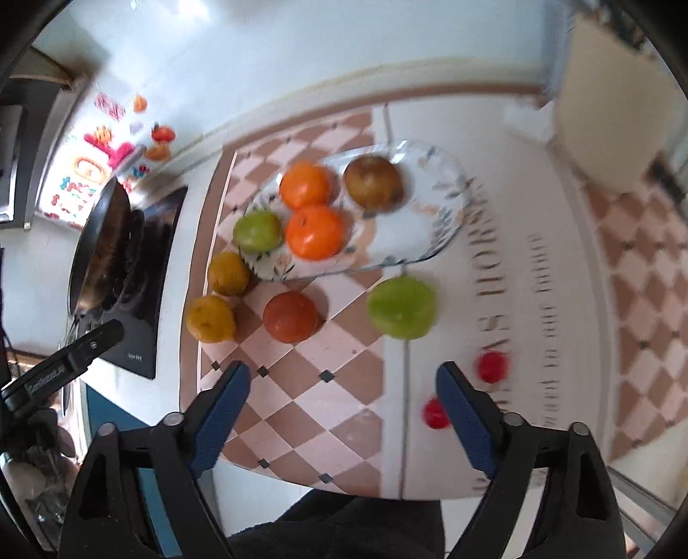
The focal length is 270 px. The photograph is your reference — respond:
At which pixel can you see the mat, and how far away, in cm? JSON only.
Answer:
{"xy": [327, 413], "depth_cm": 26.6}

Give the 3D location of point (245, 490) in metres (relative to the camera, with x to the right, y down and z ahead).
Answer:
(-0.498, 1.026, 1.015)

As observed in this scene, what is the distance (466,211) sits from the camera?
0.268 m

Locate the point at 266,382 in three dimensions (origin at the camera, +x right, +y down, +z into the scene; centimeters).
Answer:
(-9.2, 11.0, 30.1)

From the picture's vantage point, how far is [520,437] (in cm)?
5.7

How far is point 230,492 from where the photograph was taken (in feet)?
3.407

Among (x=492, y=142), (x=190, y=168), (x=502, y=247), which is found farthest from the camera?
(x=190, y=168)

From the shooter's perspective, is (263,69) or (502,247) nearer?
(502,247)

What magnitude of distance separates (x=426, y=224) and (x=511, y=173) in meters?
0.140

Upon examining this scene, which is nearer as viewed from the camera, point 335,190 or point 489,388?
point 489,388

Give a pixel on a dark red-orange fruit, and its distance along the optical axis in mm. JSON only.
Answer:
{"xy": [290, 316], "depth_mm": 254}

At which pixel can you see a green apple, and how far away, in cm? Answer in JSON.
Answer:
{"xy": [257, 231], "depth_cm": 29.2}

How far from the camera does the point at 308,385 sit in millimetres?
282

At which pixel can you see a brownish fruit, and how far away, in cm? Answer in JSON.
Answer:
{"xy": [373, 183], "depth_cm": 24.8}

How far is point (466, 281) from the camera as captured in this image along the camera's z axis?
25.1 cm

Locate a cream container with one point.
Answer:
(611, 129)

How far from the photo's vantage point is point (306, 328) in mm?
259

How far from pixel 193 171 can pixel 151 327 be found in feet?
1.198

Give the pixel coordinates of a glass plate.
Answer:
[434,224]

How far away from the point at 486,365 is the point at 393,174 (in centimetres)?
20.4

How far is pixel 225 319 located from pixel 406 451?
25.0cm

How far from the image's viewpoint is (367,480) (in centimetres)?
23.0

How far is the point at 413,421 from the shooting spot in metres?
0.234
